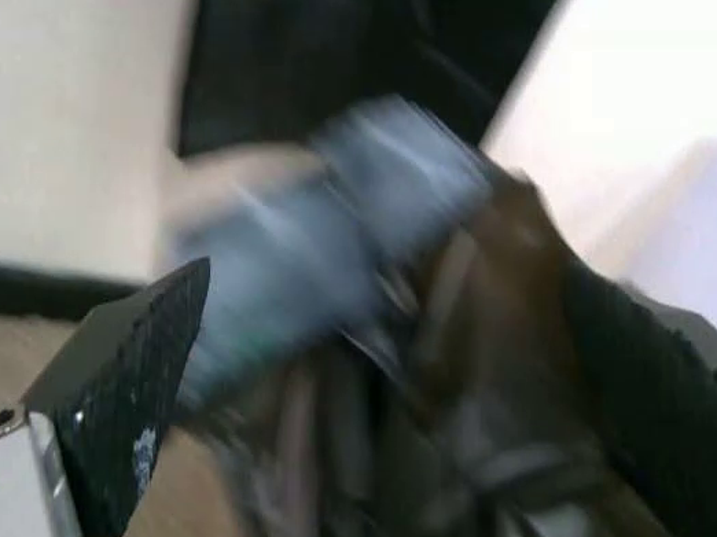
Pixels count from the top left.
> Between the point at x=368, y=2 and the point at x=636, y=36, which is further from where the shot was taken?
The point at x=636, y=36 is further.
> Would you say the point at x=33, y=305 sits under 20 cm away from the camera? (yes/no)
no
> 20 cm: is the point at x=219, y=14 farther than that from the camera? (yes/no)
yes
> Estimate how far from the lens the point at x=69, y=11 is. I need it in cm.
That's 32.1 cm.
